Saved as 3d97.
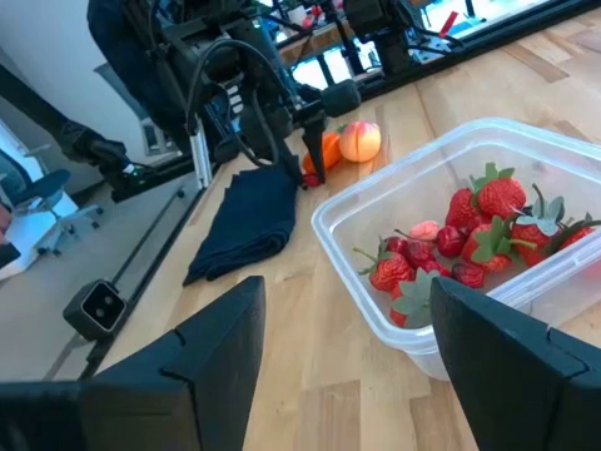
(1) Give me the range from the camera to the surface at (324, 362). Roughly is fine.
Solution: 0.29 metres
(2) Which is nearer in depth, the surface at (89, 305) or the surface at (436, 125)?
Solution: the surface at (89, 305)
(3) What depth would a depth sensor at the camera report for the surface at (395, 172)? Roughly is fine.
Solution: 0.32 metres
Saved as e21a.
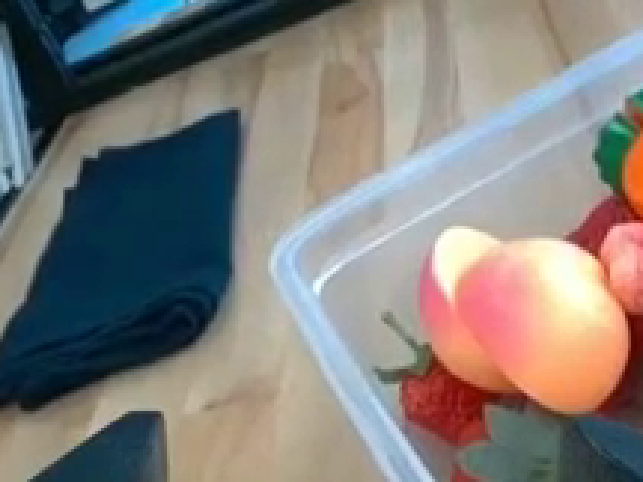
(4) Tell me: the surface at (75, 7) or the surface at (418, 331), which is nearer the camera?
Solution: the surface at (418, 331)
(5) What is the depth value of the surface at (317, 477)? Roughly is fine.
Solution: 0.33 metres
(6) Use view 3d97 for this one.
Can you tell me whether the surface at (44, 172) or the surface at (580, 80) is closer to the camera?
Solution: the surface at (580, 80)
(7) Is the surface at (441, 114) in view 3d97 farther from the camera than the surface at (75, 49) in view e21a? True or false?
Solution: false
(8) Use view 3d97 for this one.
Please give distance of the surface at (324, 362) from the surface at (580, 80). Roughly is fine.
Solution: 0.43 metres
